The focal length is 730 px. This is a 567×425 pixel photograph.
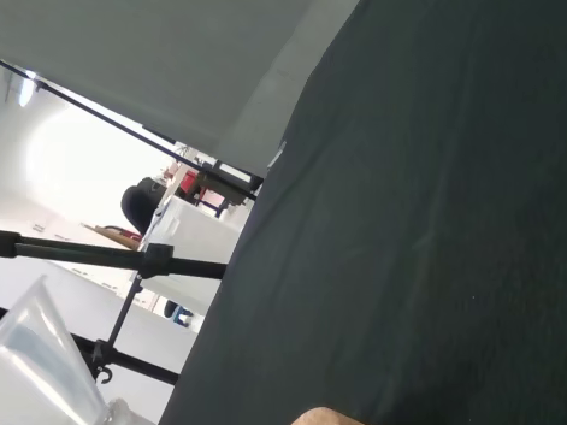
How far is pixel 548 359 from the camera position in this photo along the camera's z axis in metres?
0.191

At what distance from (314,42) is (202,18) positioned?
0.202 meters

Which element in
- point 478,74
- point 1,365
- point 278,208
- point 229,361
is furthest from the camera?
point 278,208

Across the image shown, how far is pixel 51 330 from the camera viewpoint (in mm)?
201

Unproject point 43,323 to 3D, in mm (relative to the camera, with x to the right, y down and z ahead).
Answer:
(-65, 30, 200)

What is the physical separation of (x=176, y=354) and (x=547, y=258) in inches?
99.57

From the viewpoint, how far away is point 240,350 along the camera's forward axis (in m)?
0.547

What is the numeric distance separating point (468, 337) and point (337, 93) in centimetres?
51.0

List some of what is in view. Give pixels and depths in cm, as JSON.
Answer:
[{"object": "funnel", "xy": [12, 384], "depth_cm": 19.0}]

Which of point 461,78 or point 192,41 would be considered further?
point 192,41

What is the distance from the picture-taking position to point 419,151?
0.386m

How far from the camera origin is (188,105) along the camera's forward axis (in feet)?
4.859

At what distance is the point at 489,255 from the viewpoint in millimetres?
252

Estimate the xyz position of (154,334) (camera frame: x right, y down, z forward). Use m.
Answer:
(-0.473, 0.448, 2.699)

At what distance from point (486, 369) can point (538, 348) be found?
2.3 centimetres

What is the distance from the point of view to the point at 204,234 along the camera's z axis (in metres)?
2.857

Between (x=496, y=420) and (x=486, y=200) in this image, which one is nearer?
(x=496, y=420)

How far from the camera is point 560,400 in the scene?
7.02 inches
